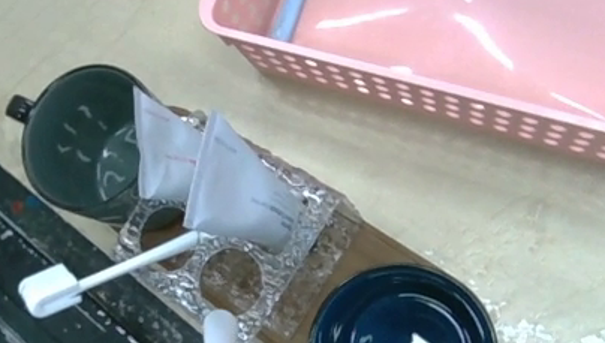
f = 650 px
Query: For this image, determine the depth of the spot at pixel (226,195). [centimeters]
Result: It's roughly 28 centimeters from the lens.
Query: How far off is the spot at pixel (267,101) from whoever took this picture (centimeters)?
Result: Approximately 48 centimeters.
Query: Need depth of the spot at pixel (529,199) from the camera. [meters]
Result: That's 0.42 meters.
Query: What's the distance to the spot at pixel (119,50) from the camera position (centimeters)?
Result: Somewhere near 52 centimeters.
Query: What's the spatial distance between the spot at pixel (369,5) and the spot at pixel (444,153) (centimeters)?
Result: Roughly 12 centimeters in a straight line.
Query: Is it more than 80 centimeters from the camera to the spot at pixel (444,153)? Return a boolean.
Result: False
